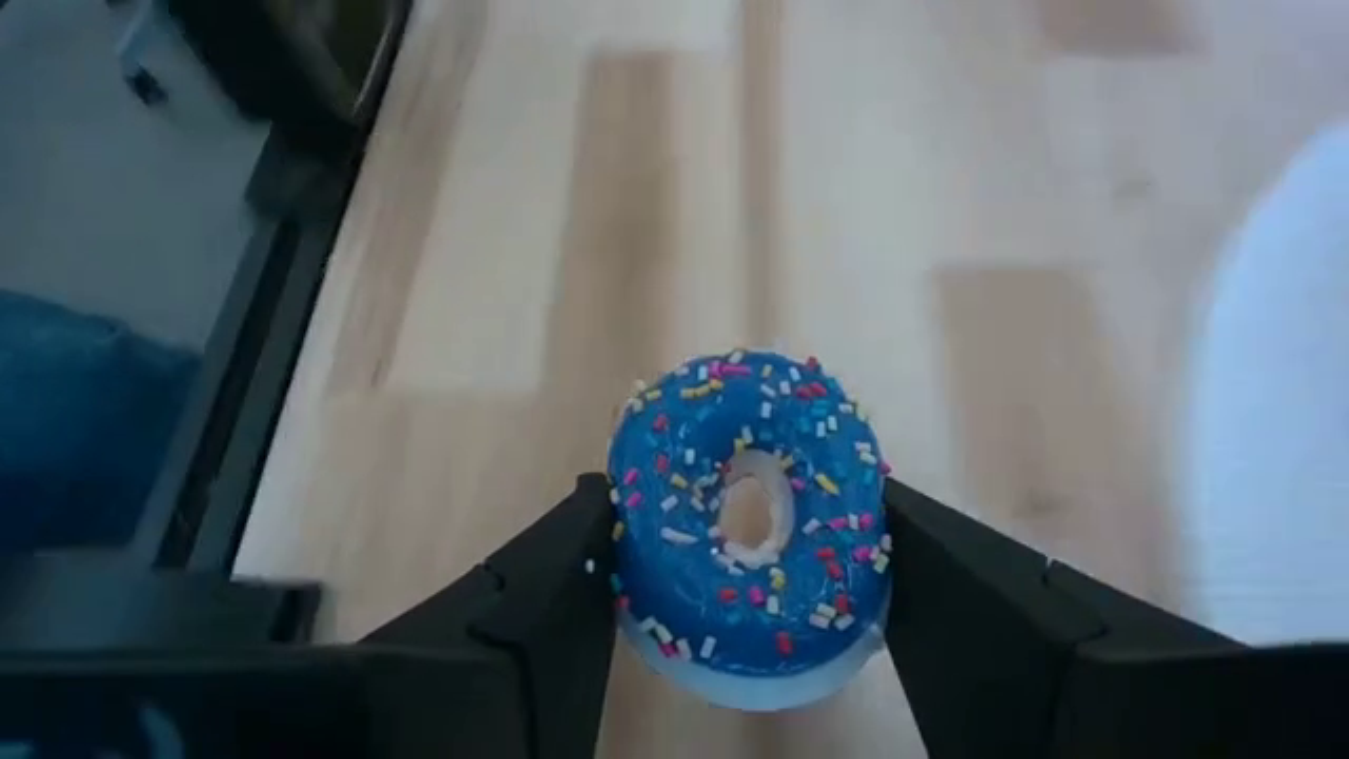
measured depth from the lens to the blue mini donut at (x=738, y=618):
8.7 centimetres
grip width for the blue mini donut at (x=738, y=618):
3.7 centimetres
